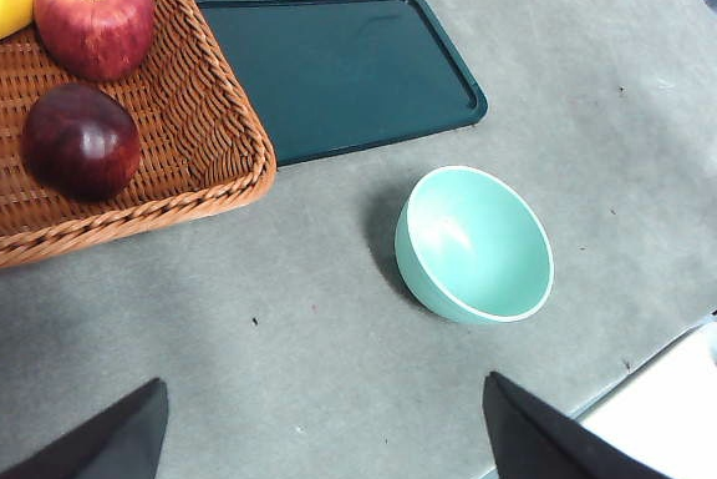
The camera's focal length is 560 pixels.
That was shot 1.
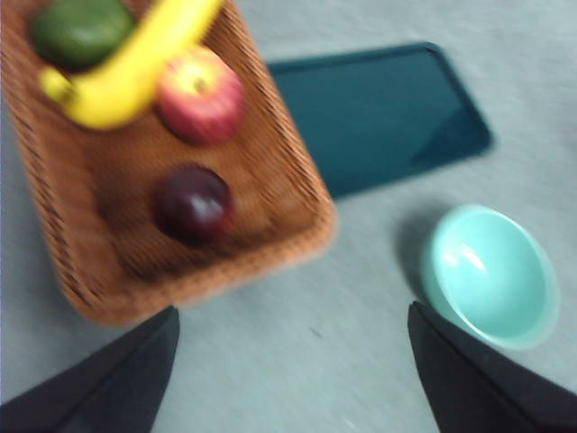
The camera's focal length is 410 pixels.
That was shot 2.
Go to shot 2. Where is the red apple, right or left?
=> Left
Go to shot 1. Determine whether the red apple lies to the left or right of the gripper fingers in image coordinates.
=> Left
